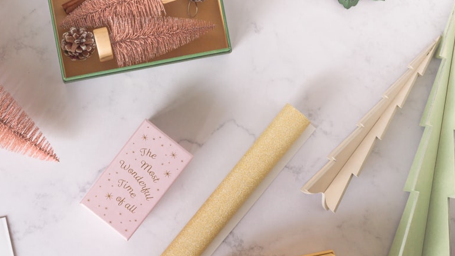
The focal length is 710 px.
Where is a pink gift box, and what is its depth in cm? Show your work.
Position in the image: (136, 179)
Edge pixels: (104, 220), (169, 138)
Apparent size = √((169 - 104)² + (220 - 138)²) = 105 px
True size ≈ 12.7 cm
Distance = focal length · true size / apparent size = 710 · 12.7 / 105 = 85.9 cm
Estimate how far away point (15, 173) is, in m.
0.910
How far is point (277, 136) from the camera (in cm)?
88.4
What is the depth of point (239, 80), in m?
0.919
